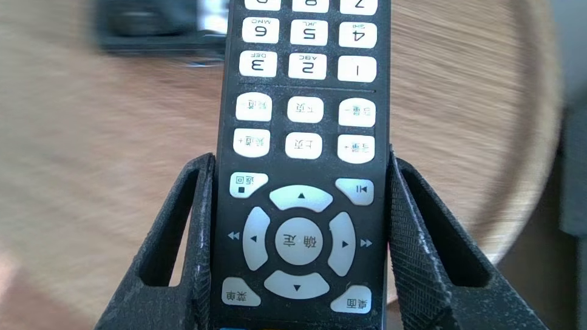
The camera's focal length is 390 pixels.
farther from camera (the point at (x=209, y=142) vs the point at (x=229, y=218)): The point at (x=209, y=142).
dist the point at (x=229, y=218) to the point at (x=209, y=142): 165 mm.
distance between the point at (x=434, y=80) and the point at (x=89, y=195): 244 mm.
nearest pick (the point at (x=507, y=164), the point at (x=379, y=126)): The point at (x=379, y=126).
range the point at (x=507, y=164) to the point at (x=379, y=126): 189 mm.
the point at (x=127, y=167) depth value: 254 mm.
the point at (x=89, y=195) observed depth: 249 mm.
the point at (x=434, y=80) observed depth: 273 mm.
